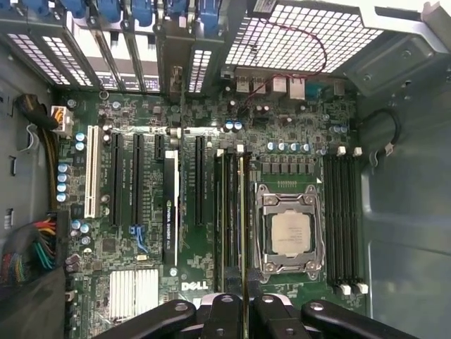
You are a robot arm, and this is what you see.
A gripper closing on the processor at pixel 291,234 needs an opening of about 4.4 cm.
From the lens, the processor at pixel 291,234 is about 29.3 cm away.
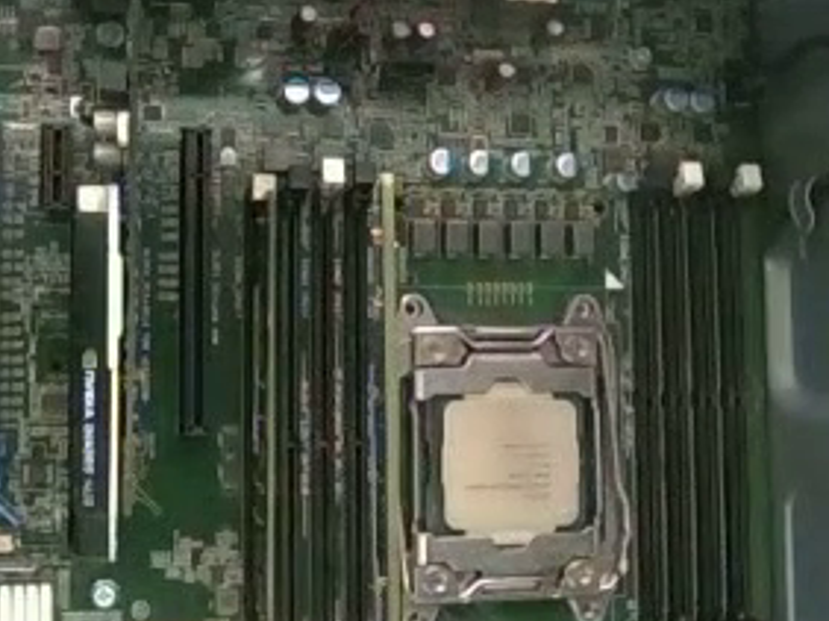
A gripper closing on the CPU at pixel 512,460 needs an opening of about 4.5 cm.
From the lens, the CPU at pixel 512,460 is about 35.4 cm away.
